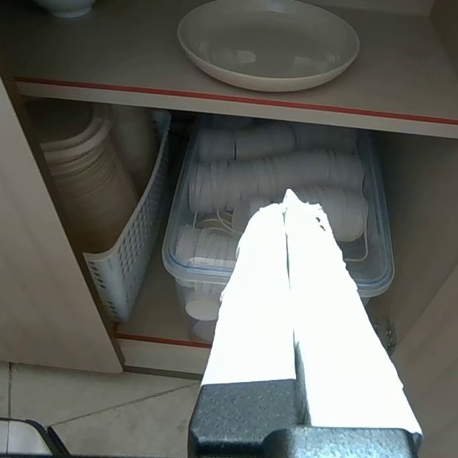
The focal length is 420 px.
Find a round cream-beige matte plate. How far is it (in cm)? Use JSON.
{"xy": [270, 44], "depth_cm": 49.7}
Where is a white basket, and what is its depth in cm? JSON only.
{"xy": [118, 264], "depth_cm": 60.4}
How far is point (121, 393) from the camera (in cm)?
72.0
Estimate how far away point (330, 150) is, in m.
0.705
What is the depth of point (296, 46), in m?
0.501
